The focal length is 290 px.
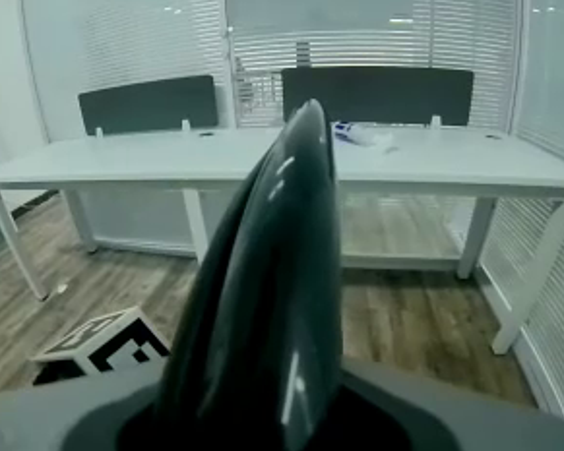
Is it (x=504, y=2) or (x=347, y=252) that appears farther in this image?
(x=347, y=252)

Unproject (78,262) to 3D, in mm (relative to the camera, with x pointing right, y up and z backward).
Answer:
(-1313, -255, -1647)

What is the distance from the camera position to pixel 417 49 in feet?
3.255

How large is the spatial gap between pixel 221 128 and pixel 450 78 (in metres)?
0.999

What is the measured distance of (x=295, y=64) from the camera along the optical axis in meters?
1.098

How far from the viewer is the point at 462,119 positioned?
1.064 m

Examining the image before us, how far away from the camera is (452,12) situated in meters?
0.894

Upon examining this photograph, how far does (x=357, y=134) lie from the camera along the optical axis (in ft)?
2.918

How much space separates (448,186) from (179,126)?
3.759ft

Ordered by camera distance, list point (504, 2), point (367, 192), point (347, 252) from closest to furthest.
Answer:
point (367, 192)
point (504, 2)
point (347, 252)

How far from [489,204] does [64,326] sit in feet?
6.963

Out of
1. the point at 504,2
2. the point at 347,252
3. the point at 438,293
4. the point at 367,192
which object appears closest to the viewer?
the point at 367,192

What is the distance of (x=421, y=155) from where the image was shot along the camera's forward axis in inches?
31.40

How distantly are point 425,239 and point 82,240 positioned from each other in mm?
2096

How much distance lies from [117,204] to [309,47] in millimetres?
1372

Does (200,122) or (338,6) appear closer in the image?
(338,6)

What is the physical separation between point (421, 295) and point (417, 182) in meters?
0.856

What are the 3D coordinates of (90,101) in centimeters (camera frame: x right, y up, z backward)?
(-100.2, 64.1, -126.8)

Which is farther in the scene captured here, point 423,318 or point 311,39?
point 423,318

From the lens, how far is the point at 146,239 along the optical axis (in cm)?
170.0

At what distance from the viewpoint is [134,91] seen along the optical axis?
1217mm

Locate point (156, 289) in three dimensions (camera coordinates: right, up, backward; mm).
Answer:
(-662, -345, -1452)

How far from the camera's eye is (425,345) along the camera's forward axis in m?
1.079
